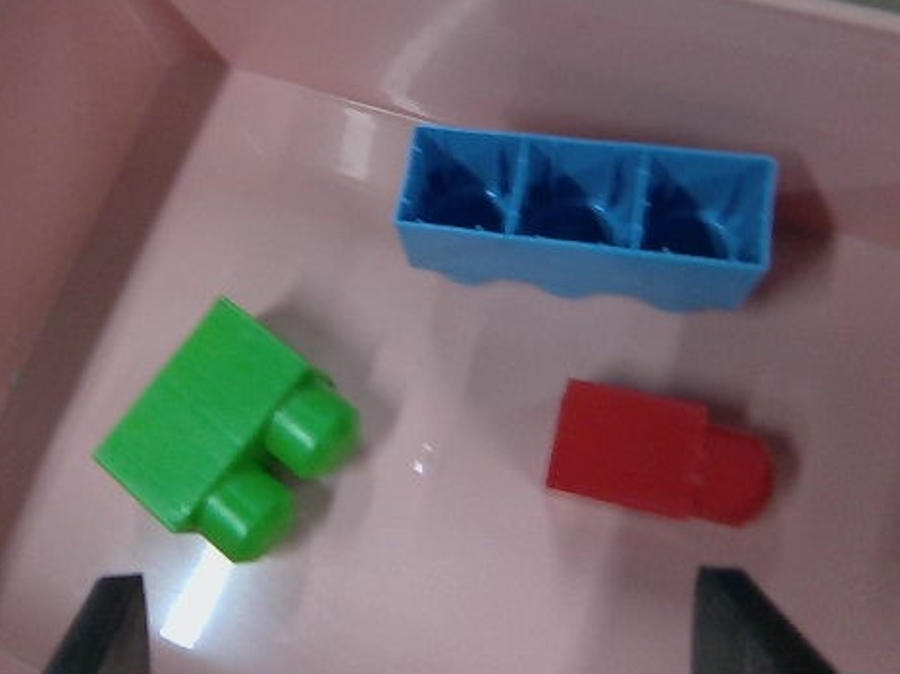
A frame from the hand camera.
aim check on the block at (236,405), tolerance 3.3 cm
No
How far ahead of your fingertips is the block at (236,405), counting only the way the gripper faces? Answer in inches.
I'd say 4.2 in.
